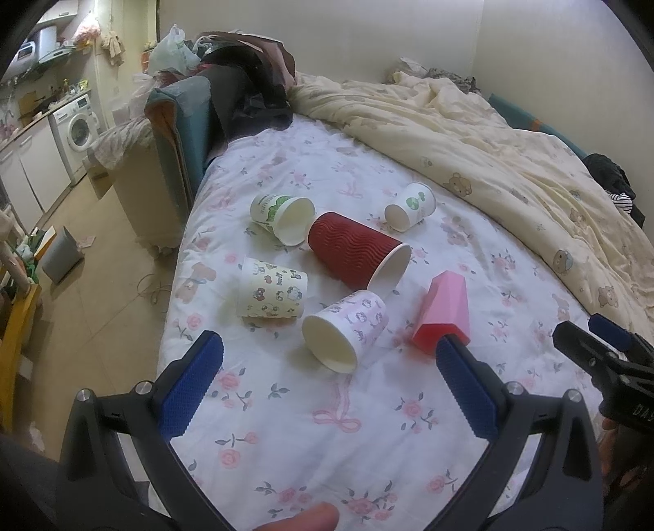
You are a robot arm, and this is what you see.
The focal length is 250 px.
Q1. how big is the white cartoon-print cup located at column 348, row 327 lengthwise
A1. I'd say 0.089 metres.

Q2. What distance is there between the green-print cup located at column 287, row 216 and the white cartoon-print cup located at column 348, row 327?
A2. The distance is about 0.185 metres.

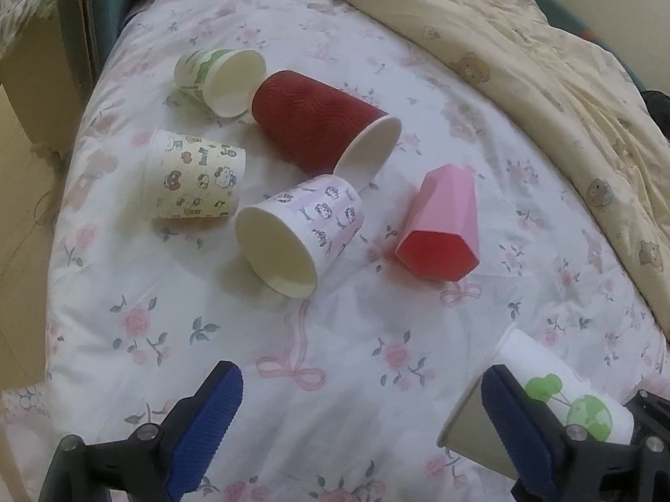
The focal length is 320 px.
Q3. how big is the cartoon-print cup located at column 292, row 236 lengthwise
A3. I'd say 0.089 metres.

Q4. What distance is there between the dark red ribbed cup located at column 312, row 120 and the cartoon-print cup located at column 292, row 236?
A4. The distance is about 0.109 metres.

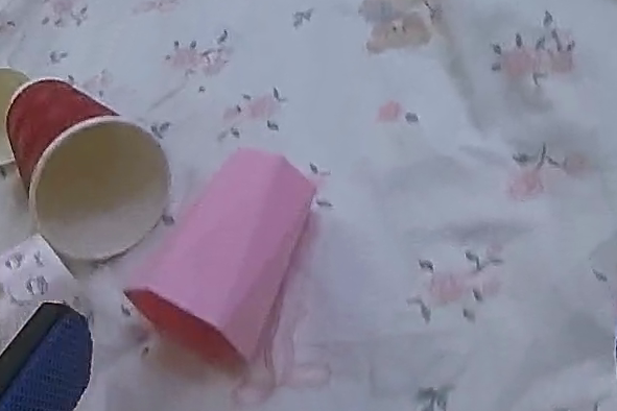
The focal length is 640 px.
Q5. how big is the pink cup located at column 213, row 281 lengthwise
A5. I'd say 0.104 metres.

